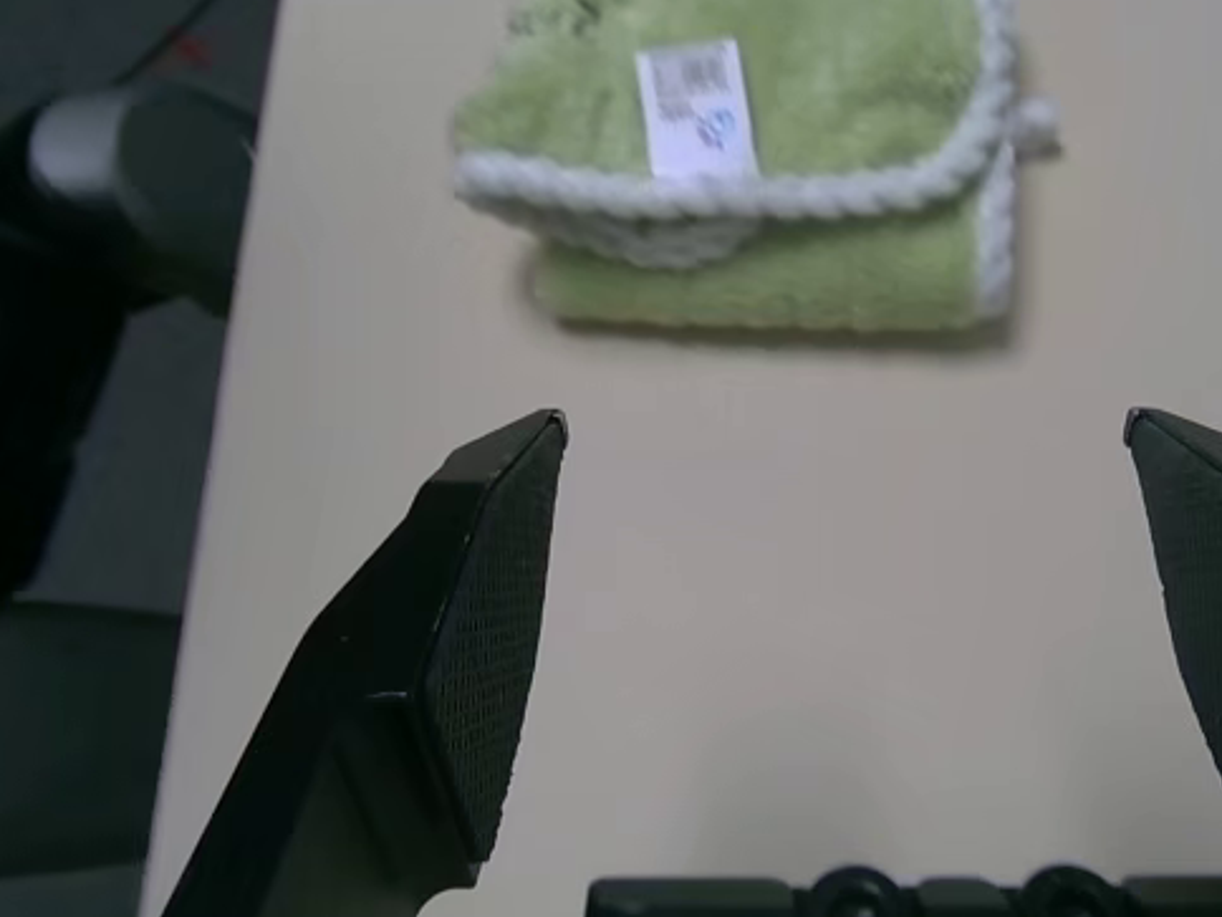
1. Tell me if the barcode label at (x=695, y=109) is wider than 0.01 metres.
Yep.
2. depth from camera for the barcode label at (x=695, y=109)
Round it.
0.25 metres.
